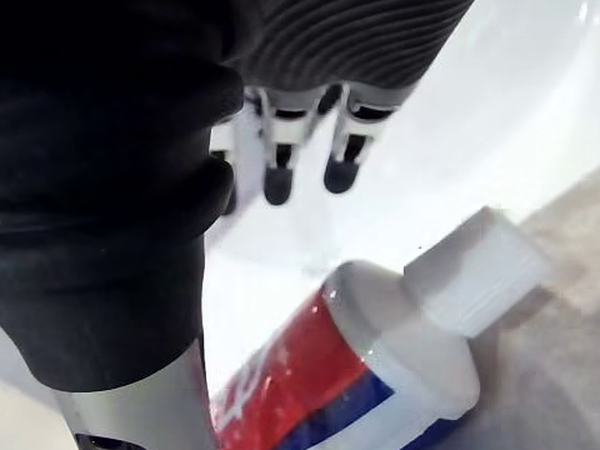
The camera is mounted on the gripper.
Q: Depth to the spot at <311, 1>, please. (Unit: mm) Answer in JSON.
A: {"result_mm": 70}
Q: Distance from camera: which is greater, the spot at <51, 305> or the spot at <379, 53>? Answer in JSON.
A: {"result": "spot at <379, 53>"}
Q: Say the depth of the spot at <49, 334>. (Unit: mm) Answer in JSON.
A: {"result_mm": 59}
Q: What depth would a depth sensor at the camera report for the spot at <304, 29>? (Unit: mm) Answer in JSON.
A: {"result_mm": 77}
